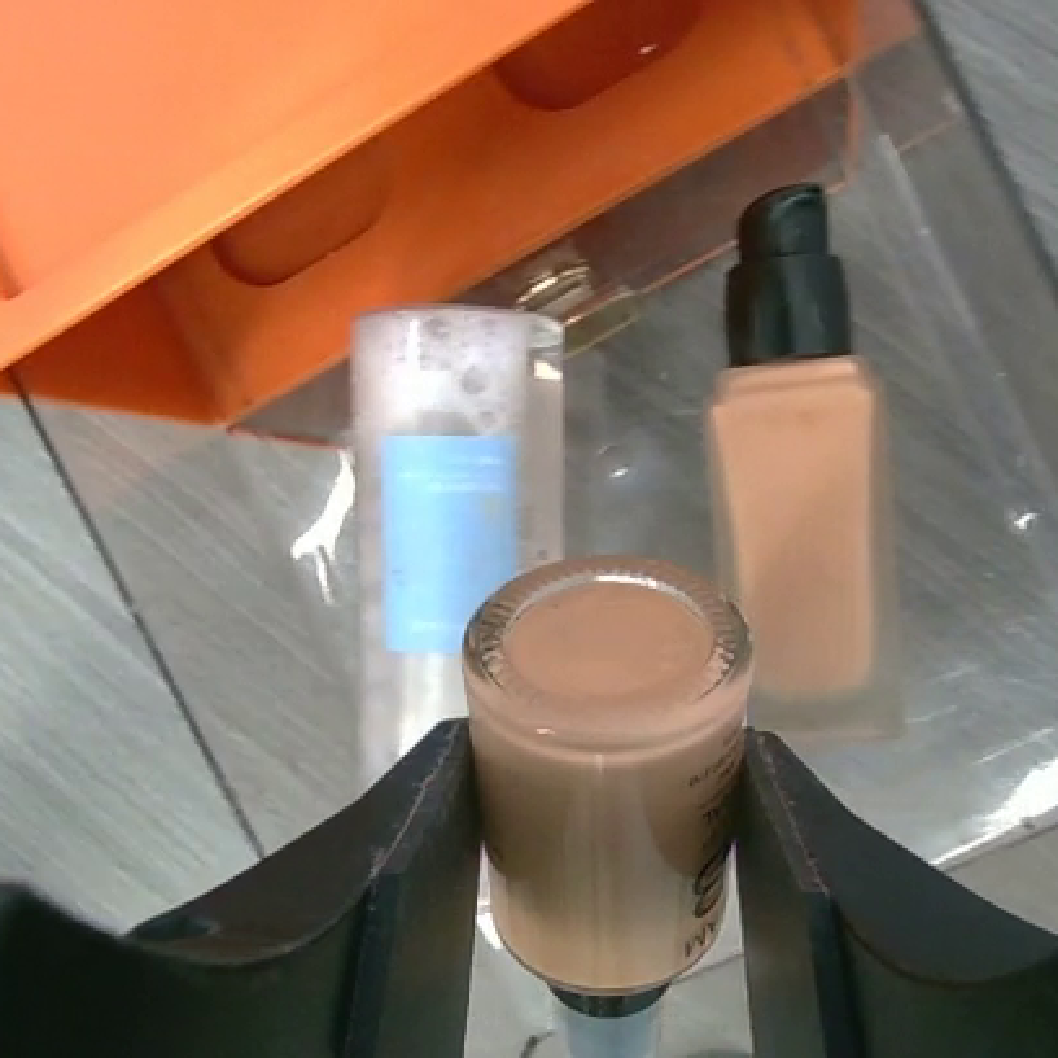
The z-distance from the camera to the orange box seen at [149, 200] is 0.161 m.
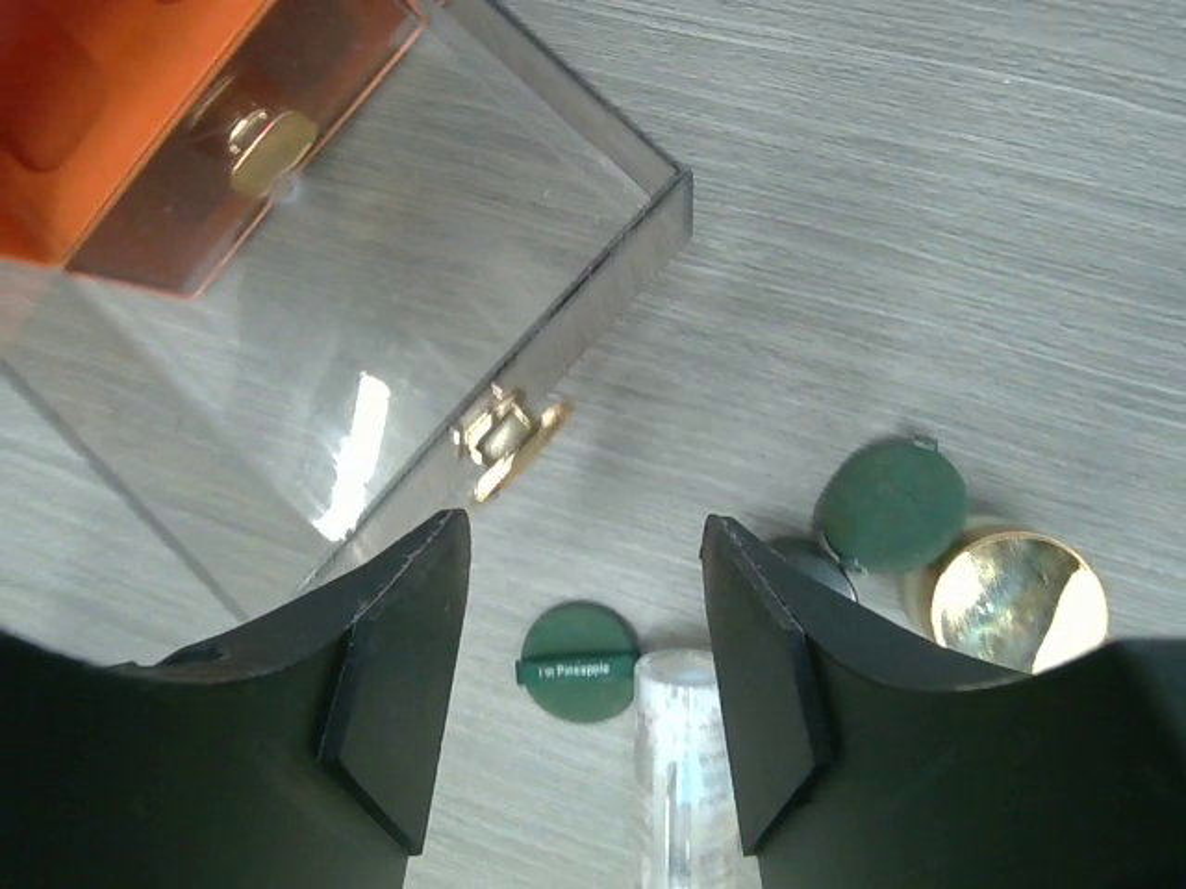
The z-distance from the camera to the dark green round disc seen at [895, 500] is 0.265 m.
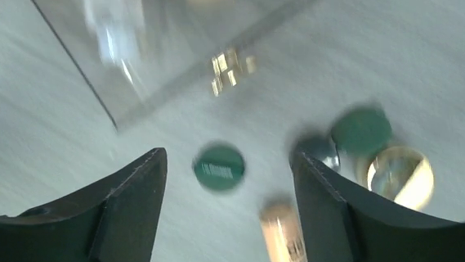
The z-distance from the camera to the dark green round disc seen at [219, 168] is 0.323 m.
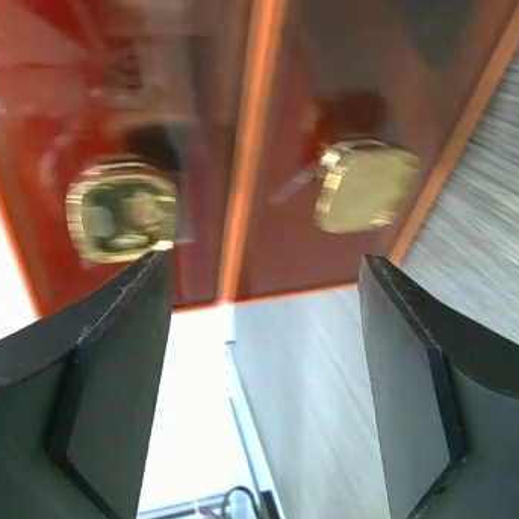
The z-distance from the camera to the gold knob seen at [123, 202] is 0.159 m.
